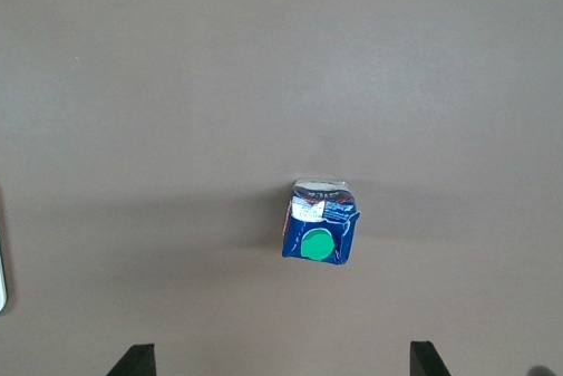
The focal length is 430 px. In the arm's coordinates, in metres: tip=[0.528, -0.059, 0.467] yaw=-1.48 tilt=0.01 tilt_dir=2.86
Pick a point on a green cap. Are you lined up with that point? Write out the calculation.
Green cap: pixel (317, 241)
Going straight down, the gripper lands at: (299, 218)
Gap right in the image ≈ 0.018 m
Gap up in the image ≈ -0.024 m
Image right, in the arm's axes = (cos(yaw), sin(yaw)) = (cos(-1.48), sin(-1.48)) = (0.091, -0.996)
Image up, in the arm's axes = (-sin(yaw), cos(yaw)) = (0.996, 0.091)
Move = gap right × image right + gap up × image up = 0.018 × (0.091, -0.996) + (-0.024) × (0.996, 0.091) = (-0.022, -0.020) m
New position = tip + move = (0.528, -0.059) + (-0.022, -0.020) = (0.506, -0.079) m
Distance to move = √((-0.022)² + (-0.020)²) = 0.030 m
Lined up (within 0.02 m)? 0.030 ≥ 0.02, so no
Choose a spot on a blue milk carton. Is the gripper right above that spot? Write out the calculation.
Blue milk carton: pixel (322, 212)
Going straight down, the gripper lands at: (299, 218)
Gap right in the image ≈ 0.024 m
Gap up in the image ≈ 0.005 m
Image right, in the arm's axes = (cos(yaw), sin(yaw)) = (cos(-1.48), sin(-1.48)) = (0.091, -0.996)
Image up, in the arm's axes = (-sin(yaw), cos(yaw)) = (0.996, 0.091)
Move = gap right × image right + gap up × image up = 0.024 × (0.091, -0.996) + 0.005 × (0.996, 0.091) = (0.007, -0.023) m
New position = tip + move = (0.528, -0.059) + (0.007, -0.023) = (0.535, -0.082) m
Distance to move = √(0.007² + (-0.023)²) = 0.024 m
Lined up (within 0.02 m)? 0.024 ≥ 0.02, so no
